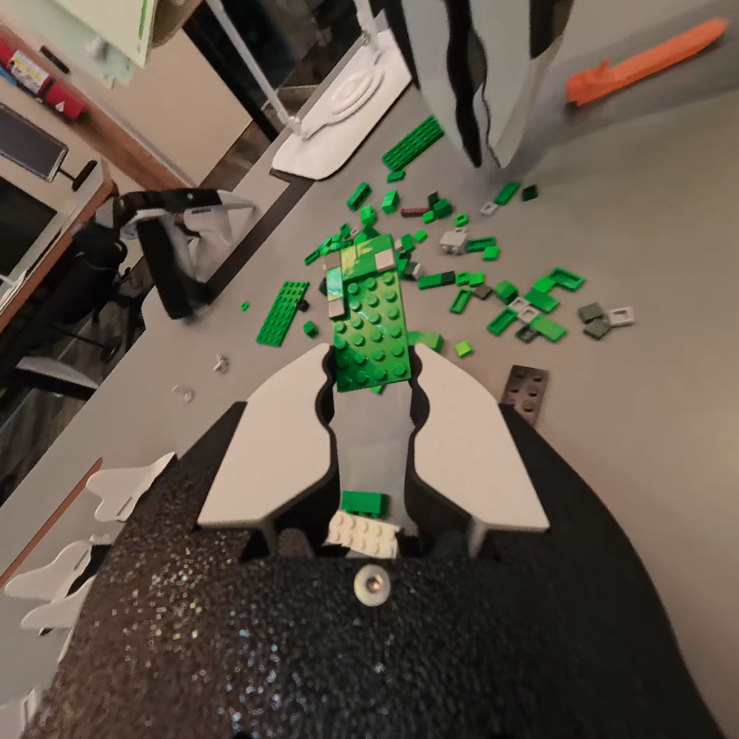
how far away is the surface at (78, 397) from the camera in this shot
In mm, please.
1803mm

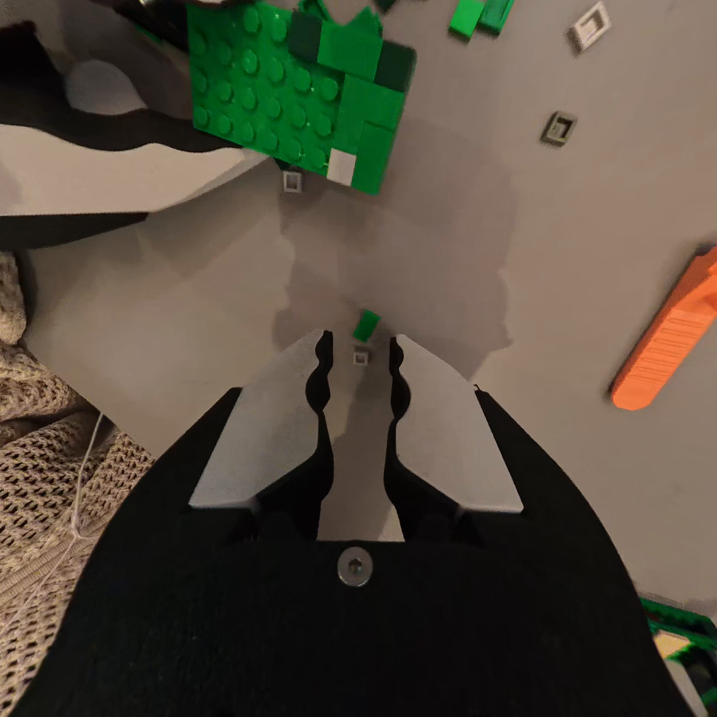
how far away is the surface at (694, 65) from the camera in this shot
In mm, please.
93mm

